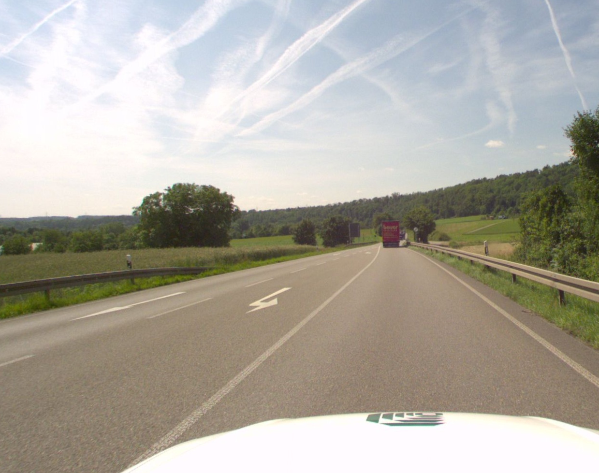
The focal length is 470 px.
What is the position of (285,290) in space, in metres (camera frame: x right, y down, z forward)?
(-0.31, 1.60, 14.46)

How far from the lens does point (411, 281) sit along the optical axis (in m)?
15.3

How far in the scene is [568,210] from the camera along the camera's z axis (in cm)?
2157

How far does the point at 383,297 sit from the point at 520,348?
5.76m

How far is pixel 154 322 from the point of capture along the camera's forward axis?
10040mm

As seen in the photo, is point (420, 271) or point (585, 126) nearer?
point (420, 271)

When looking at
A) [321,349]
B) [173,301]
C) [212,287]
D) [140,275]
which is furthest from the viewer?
[140,275]

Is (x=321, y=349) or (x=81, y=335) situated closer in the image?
(x=321, y=349)

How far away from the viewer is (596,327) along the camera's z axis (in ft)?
20.7

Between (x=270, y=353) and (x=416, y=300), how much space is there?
5385mm

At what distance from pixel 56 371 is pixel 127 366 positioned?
86 cm

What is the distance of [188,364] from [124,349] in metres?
1.74

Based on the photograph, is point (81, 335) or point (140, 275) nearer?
point (81, 335)

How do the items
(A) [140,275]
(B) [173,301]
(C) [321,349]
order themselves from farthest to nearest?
(A) [140,275] → (B) [173,301] → (C) [321,349]

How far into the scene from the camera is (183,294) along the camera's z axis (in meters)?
15.6

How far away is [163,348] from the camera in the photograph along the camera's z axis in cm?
741

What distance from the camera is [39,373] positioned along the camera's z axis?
650 centimetres

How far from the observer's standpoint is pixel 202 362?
20.7ft

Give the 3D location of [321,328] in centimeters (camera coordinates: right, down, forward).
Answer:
(42, 155, 810)

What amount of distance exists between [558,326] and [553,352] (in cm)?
195

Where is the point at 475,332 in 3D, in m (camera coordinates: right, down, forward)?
(2.75, 1.49, 6.93)

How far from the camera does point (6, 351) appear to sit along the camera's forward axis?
8354 millimetres

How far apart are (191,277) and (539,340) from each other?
17.8 meters
